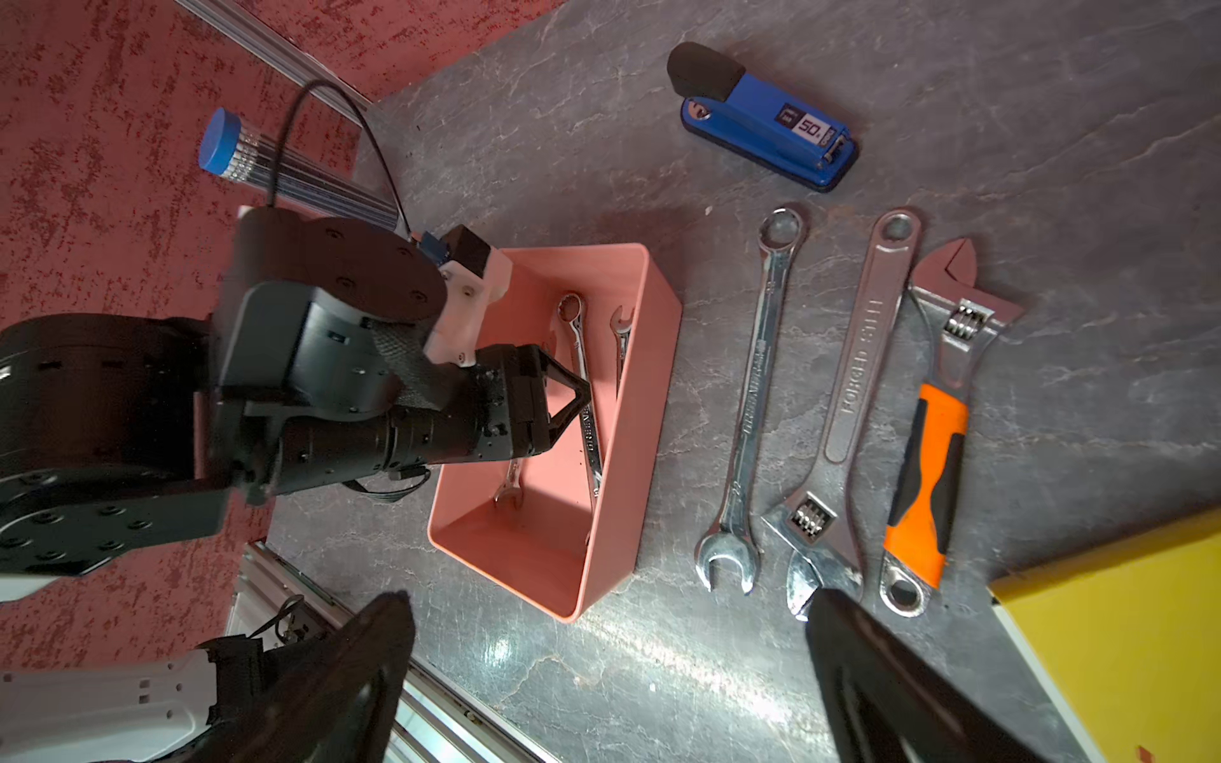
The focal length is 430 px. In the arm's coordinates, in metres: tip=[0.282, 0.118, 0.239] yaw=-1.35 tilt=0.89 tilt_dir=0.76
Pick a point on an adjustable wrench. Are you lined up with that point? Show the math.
Adjustable wrench: pixel (811, 520)
Where the gripper would land if lowered vertically: (789, 543)
Error right in the image ≈ 0.013 m
Error up in the image ≈ 0.013 m
Image right, in the arm's axes = (cos(yaw), sin(yaw)) = (cos(-1.35), sin(-1.35)) = (0.219, -0.976)
Image up, in the arm's axes = (-sin(yaw), cos(yaw)) = (0.976, 0.219)
Move = error right × image right + error up × image up = 0.013 × (0.219, -0.976) + 0.013 × (0.976, 0.219) = (0.016, -0.010) m
Goal = tip + move = (0.282, 0.118) + (0.016, -0.010) = (0.298, 0.108) m
Distance to move = √(0.016² + (-0.010)²) = 0.019 m
Lined up (within 0.02 m)? 0.019 < 0.02, so yes
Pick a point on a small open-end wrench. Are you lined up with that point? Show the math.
Small open-end wrench: pixel (727, 542)
Where the gripper would land if lowered vertically: (789, 543)
Error right in the image ≈ -0.042 m
Error up in the image ≈ -0.002 m
Image right, in the arm's axes = (cos(yaw), sin(yaw)) = (cos(-1.35), sin(-1.35)) = (0.219, -0.976)
Image up, in the arm's axes = (-sin(yaw), cos(yaw)) = (0.976, 0.219)
Move = error right × image right + error up × image up = -0.042 × (0.219, -0.976) + (-0.002) × (0.976, 0.219) = (-0.011, 0.041) m
Goal = tip + move = (0.282, 0.118) + (-0.011, 0.041) = (0.271, 0.159) m
Distance to move = √((-0.011)² + 0.041²) = 0.042 m
Lined up (within 0.02 m)? 0.042 ≥ 0.02, so no
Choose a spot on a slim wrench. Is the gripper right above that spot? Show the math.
Slim wrench: pixel (570, 297)
Where the gripper would land if lowered vertically: (789, 543)
Error right in the image ≈ -0.176 m
Error up in the image ≈ 0.198 m
Image right, in the arm's axes = (cos(yaw), sin(yaw)) = (cos(-1.35), sin(-1.35)) = (0.219, -0.976)
Image up, in the arm's axes = (-sin(yaw), cos(yaw)) = (0.976, 0.219)
Move = error right × image right + error up × image up = -0.176 × (0.219, -0.976) + 0.198 × (0.976, 0.219) = (0.155, 0.215) m
Goal = tip + move = (0.282, 0.118) + (0.155, 0.215) = (0.437, 0.333) m
Distance to move = √(0.155² + 0.215²) = 0.265 m
Lined up (within 0.02 m)? 0.265 ≥ 0.02, so no
